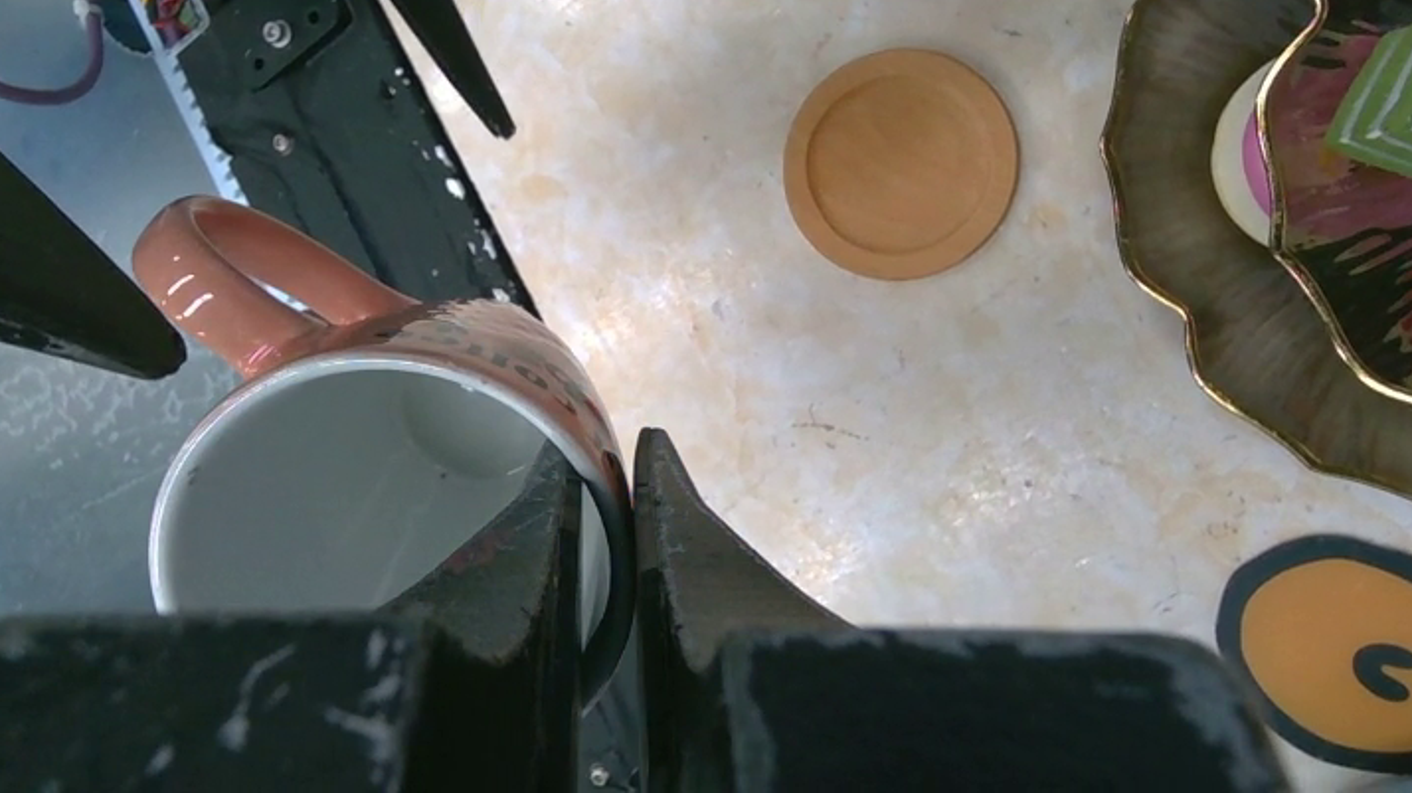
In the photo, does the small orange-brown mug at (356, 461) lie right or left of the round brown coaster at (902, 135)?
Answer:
left
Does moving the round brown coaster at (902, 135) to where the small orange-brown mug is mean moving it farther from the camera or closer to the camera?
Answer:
closer
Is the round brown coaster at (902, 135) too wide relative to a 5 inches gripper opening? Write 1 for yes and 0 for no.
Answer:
0
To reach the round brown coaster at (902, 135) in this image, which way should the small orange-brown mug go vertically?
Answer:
up
